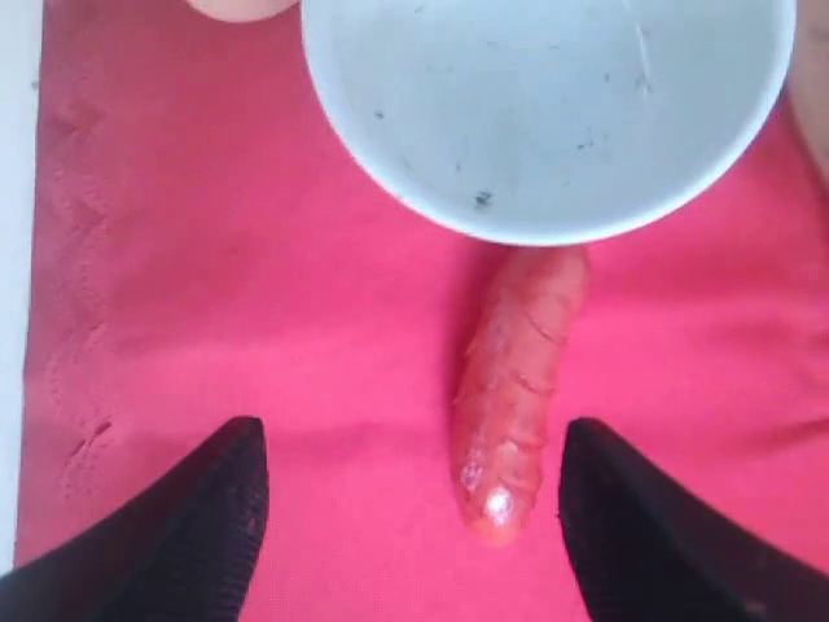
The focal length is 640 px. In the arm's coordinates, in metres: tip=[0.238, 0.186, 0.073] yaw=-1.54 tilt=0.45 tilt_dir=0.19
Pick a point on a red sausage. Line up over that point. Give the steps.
Red sausage: pixel (536, 294)
Going straight down, the gripper lands at: (430, 412)
Error right in the image ≈ 0.031 m
Error up in the image ≈ 0.037 m
Image right, in the arm's axes = (cos(yaw), sin(yaw)) = (cos(-1.54), sin(-1.54)) = (0.031, -1.000)
Image up, in the arm's axes = (-sin(yaw), cos(yaw)) = (1.000, 0.031)
Move = error right × image right + error up × image up = 0.031 × (0.031, -1.000) + 0.037 × (1.000, 0.031) = (0.038, -0.030) m
New position = tip + move = (0.238, 0.186) + (0.038, -0.030) = (0.276, 0.156) m
Distance to move = √(0.038² + (-0.030)²) = 0.048 m
Lined up before the move (within 0.02 m)? 0.048 ≥ 0.02, so no
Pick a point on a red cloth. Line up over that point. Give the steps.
Red cloth: pixel (226, 271)
Going straight down, the gripper lands at: (430, 412)
Error right in the image ≈ -0.070 m
Error up in the image ≈ 0.044 m
Image right, in the arm's axes = (cos(yaw), sin(yaw)) = (cos(-1.54), sin(-1.54)) = (0.031, -1.000)
Image up, in the arm's axes = (-sin(yaw), cos(yaw)) = (1.000, 0.031)
Move = error right × image right + error up × image up = -0.070 × (0.031, -1.000) + 0.044 × (1.000, 0.031) = (0.042, 0.071) m
New position = tip + move = (0.238, 0.186) + (0.042, 0.071) = (0.280, 0.257) m
Distance to move = √(0.042² + 0.071²) = 0.082 m
Lined up before the move (within 0.02 m)? 0.082 ≥ 0.02, so no
